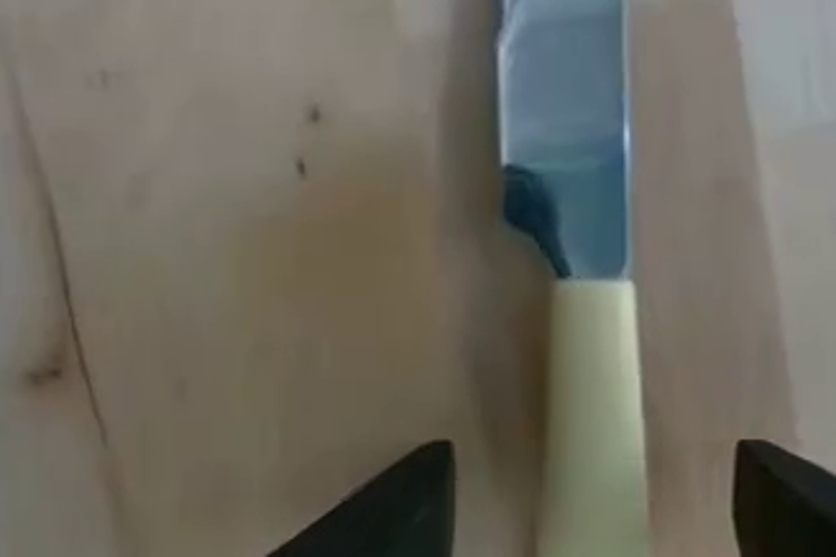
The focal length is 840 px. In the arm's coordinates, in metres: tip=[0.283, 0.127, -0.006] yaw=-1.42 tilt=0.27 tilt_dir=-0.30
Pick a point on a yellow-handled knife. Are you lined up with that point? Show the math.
Yellow-handled knife: pixel (589, 402)
Going straight down, the gripper lands at: (614, 482)
Gap right in the picture ~ -0.004 m
Gap up in the picture ~ 0.012 m
Picture right, in the arm's axes = (cos(yaw), sin(yaw)) = (cos(-1.42), sin(-1.42)) = (0.150, -0.989)
Picture up, in the arm's axes = (-sin(yaw), cos(yaw)) = (0.989, 0.150)
Move = gap right * picture right + gap up * picture up = -0.004 * (0.150, -0.989) + 0.012 * (0.989, 0.150) = (0.011, 0.006) m
Goal = tip + move = (0.283, 0.127) + (0.011, 0.006) = (0.294, 0.133) m
Length of the move = sqrt(0.011**2 + 0.006**2) = 0.013 m
Lined up (within 0.02 m)? 0.013 < 0.02, so yes
